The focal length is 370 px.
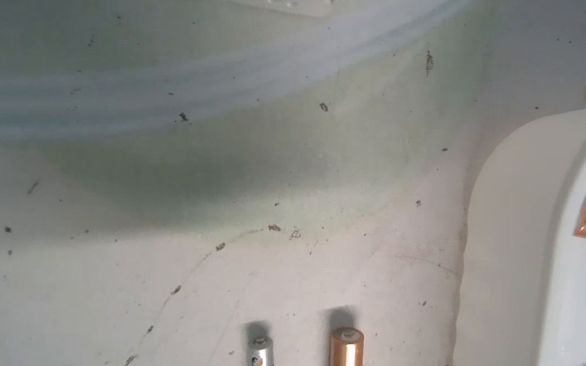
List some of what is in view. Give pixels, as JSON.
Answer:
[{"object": "box wall", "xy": [499, 258]}]

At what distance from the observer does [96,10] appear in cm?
13.5

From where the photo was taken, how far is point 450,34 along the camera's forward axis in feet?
0.485

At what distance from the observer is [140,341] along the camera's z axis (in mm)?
152

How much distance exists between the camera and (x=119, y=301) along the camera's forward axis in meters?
0.150

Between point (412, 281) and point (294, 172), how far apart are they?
0.232 feet

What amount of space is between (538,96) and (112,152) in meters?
0.174

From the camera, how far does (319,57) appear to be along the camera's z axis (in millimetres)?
144

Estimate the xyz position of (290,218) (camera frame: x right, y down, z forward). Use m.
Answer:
(0.000, 0.014, 0.152)

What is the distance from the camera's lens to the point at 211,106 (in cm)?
14.3

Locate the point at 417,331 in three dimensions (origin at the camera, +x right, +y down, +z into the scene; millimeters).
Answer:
(59, 66, 165)

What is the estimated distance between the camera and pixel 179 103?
5.60 inches

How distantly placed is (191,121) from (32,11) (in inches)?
2.07

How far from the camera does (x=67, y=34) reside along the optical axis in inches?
5.35
